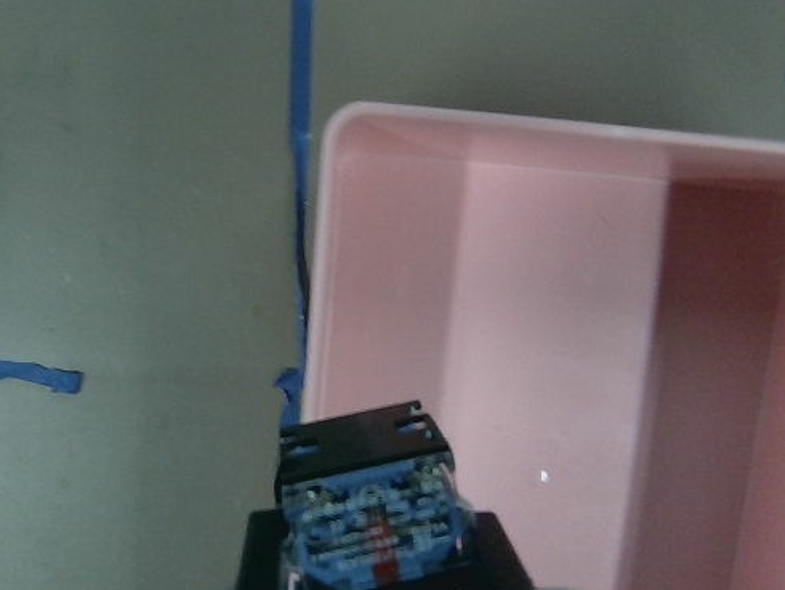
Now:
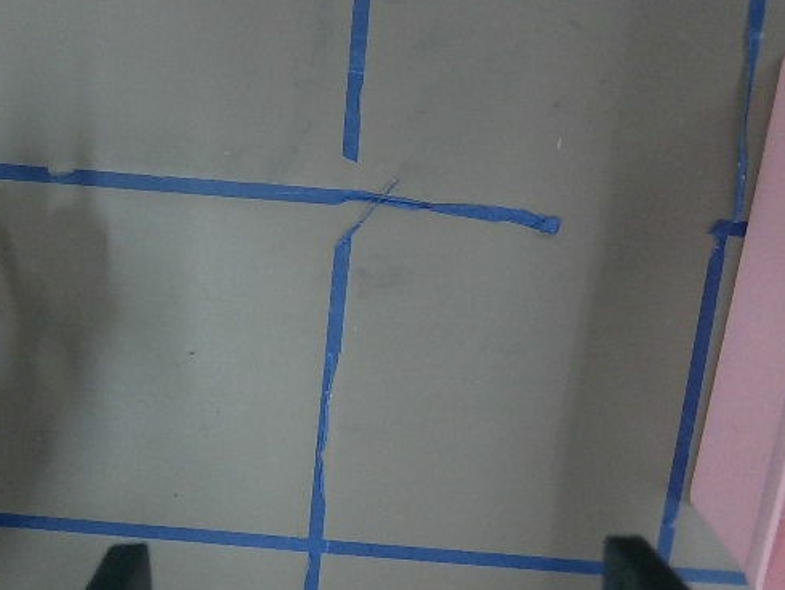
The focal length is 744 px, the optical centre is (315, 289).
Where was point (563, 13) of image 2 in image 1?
[51, 116]
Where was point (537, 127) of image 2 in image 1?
[37, 259]
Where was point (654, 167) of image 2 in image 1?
[193, 305]
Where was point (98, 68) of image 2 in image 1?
out of view
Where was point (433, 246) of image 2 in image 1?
out of view
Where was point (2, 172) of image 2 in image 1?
out of view
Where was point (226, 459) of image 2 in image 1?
out of view
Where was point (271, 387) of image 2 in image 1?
out of view
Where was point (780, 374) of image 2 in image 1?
out of view
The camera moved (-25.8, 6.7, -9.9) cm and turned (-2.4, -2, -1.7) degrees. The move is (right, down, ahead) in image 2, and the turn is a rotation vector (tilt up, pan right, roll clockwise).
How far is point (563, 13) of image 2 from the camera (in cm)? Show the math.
Match in image 1: (51, 116)
Lens distortion: small
Without the rotation = (51, 116) rotated by (2.4, 2, 1.7) degrees = (83, 78)
Shift in x = 83 - 563 = -480 px
Pixels from centre = 83 - 315 = -232 px
Depth = (focal length * move right - pixels from centre * move ahead) / shift = (744 * (-25.8) - (-232) * (-9.9)) / (-480) = (-19195.2 - 2296.8) / (-480) = -21492 / (-480) = 44.8 cm
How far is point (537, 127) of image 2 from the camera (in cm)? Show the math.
Match in image 1: (37, 259)
Lens distortion: small
Without the rotation = (37, 259) rotated by (2.4, 2, 1.7) degrees = (67, 220)
Shift in x = 67 - 537 = -470 px
Pixels from centre = 67 - 315 = -248 px
Depth = (focal length * move right - pixels from centre * move ahead) / shift = (744 * (-25.8) - (-248) * (-9.9)) / (-470) = (-19195.2 - 2455.2) / (-470) = -21650.4 / (-470) = 46.1 cm
